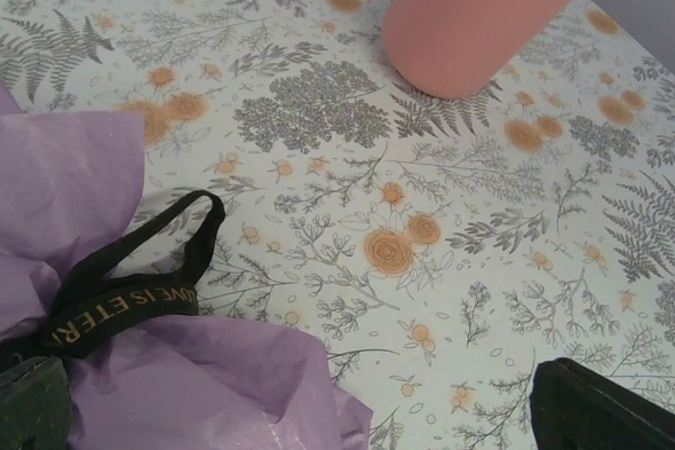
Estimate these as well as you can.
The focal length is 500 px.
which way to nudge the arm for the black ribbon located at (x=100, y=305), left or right For the black ribbon located at (x=100, y=305), it's left.
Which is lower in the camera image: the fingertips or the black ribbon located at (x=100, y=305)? In the camera image, the fingertips appear lower than the black ribbon located at (x=100, y=305).
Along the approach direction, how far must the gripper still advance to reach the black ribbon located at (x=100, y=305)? That'd be 0.126 meters.
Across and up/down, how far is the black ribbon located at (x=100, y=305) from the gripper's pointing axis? Move 0.098 meters left and 0.075 meters down.
